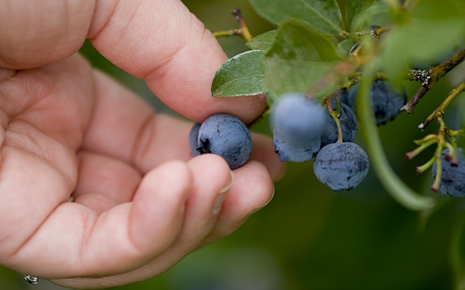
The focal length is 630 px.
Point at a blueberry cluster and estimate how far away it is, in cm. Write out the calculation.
Position in the image: (319, 140)
Edge pixels: (276, 102), (364, 177)
Apparent size = sqrt((364 - 276)^2 + (177 - 102)^2) = 116 px
Actual size ≈ 3.1 cm
Distance = focal length * actual size / apparent size = 630 * 3.1 / 116 = 16.8 cm
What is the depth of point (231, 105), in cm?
20.7
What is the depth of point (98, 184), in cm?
23.3
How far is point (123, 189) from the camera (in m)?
0.24
